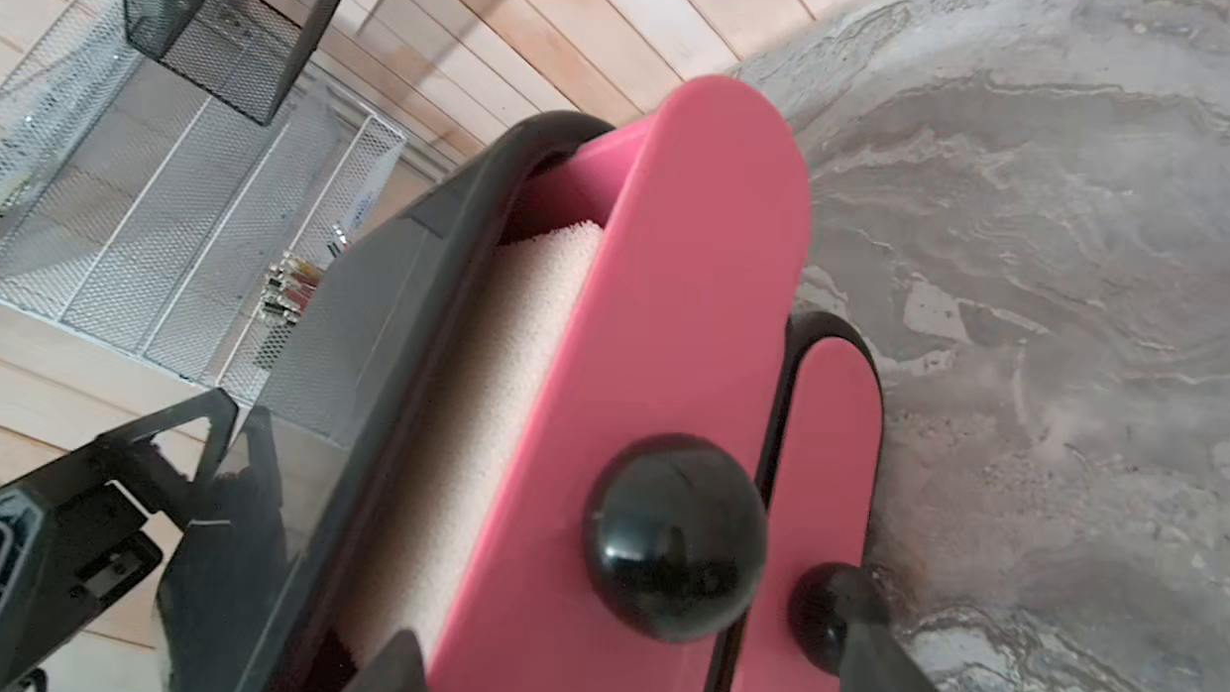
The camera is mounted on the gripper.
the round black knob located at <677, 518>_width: 3.0 cm
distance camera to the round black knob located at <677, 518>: 10.4 cm
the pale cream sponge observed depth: 14.1 cm
